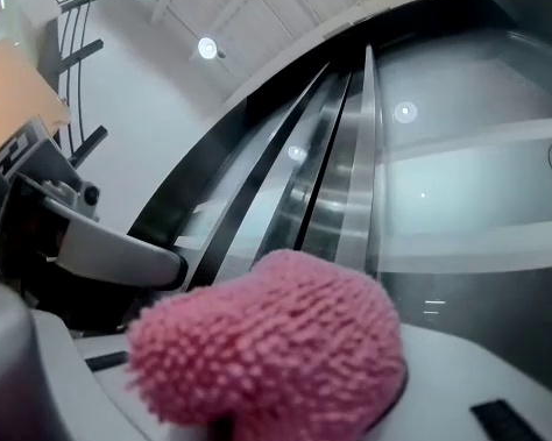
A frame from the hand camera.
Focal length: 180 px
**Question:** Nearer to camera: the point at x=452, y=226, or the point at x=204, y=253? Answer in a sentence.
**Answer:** Out of the point at x=452, y=226 and the point at x=204, y=253, closest to the camera is the point at x=452, y=226.

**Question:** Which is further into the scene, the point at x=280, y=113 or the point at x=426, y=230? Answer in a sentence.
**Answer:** Of the two, the point at x=280, y=113 and the point at x=426, y=230, the farther is the point at x=280, y=113.

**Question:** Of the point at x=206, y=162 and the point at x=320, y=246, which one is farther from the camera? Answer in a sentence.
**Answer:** Between the point at x=320, y=246 and the point at x=206, y=162, the greater distance from the camera belongs to the point at x=206, y=162.

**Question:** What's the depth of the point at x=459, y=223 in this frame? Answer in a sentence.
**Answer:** The point at x=459, y=223 appears at a camera distance of 136mm.

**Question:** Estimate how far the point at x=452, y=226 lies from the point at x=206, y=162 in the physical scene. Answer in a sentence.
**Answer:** As the crow flies, the point at x=206, y=162 to the point at x=452, y=226 is 1208mm.

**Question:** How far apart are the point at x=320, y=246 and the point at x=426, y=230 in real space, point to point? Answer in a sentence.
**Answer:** The distance separating the point at x=320, y=246 and the point at x=426, y=230 is roughly 138mm.

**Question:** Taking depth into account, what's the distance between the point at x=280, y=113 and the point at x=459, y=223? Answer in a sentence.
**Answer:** The point at x=280, y=113 and the point at x=459, y=223 sit about 1138mm from each other.

